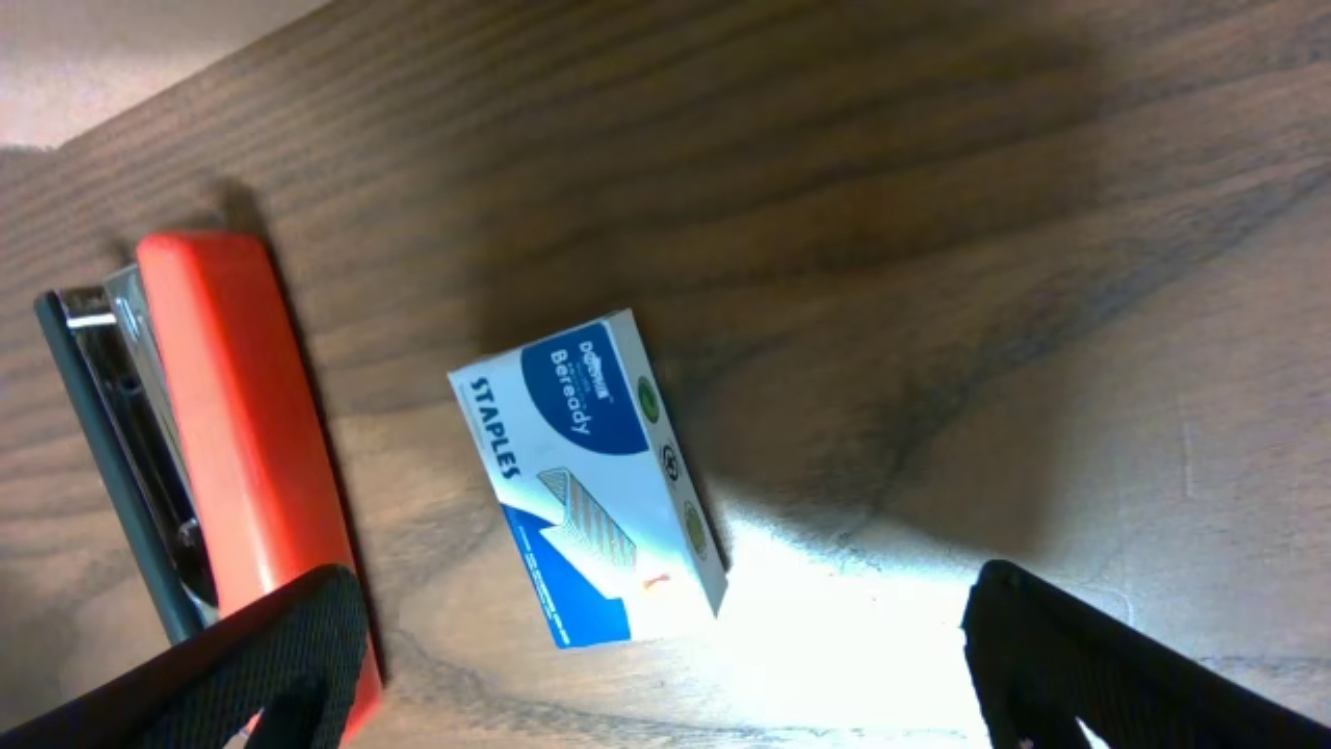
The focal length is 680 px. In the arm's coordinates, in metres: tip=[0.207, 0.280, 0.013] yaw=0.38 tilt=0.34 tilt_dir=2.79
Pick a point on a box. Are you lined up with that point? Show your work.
Box: at (562, 404)
Spot straight below the gripper: (676, 581)
Offset right in the picture: about -0.018 m
Offset up in the picture: about 0.027 m
Picture right, in the arm's axes = (cos(yaw), sin(yaw)) = (cos(0.38), sin(0.38)) = (0.929, 0.371)
Picture up, in the arm's axes = (-sin(yaw), cos(yaw)) = (-0.371, 0.929)
Move = offset right * picture right + offset up * picture up = -0.018 * (0.929, 0.371) + 0.027 * (-0.371, 0.929) = (-0.027, 0.018) m
Target = tip + move = (0.207, 0.280) + (-0.027, 0.018) = (0.180, 0.298) m
Length of the move = sqrt((-0.027)^2 + 0.018^2) = 0.032 m
Lined up (within 0.02 m)? 0.032 >= 0.02, so no
